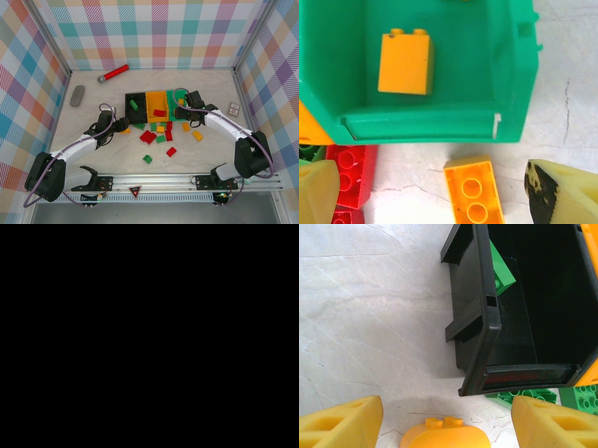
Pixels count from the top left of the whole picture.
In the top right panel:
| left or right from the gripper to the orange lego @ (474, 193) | right |
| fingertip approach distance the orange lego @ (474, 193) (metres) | 0.04 |
